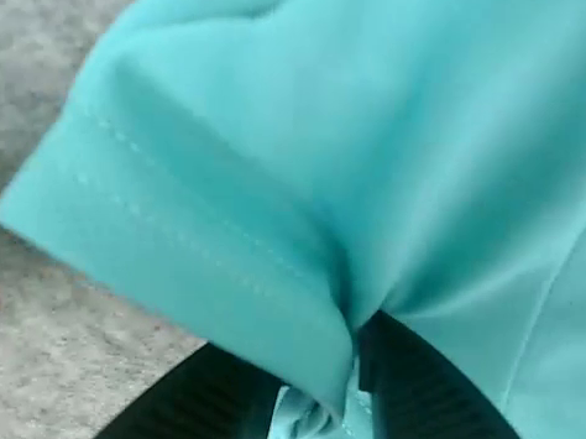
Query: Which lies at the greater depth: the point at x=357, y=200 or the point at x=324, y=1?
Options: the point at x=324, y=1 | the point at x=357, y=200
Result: the point at x=357, y=200
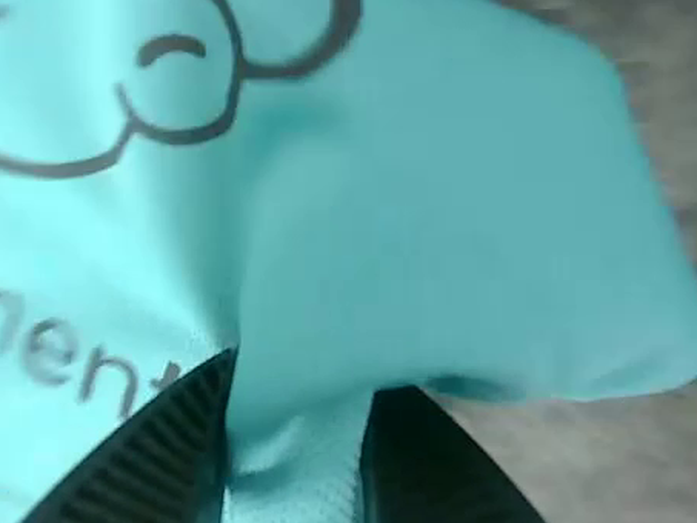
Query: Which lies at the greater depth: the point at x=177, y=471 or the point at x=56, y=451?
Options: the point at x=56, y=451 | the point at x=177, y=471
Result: the point at x=56, y=451
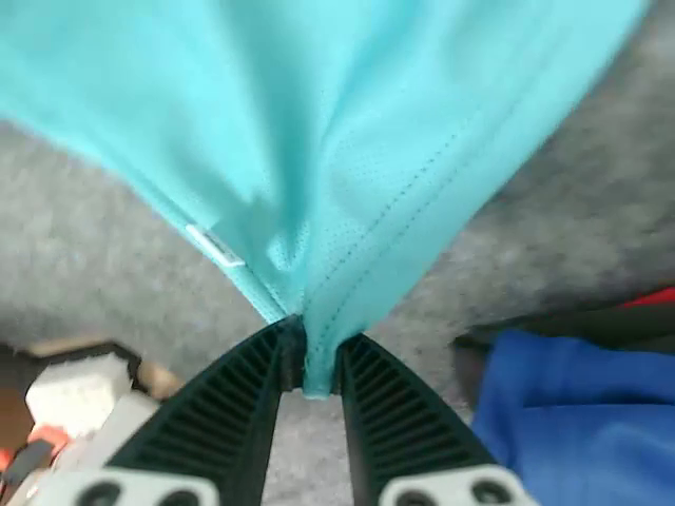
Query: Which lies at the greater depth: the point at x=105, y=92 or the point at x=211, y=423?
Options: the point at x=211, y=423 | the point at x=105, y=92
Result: the point at x=105, y=92
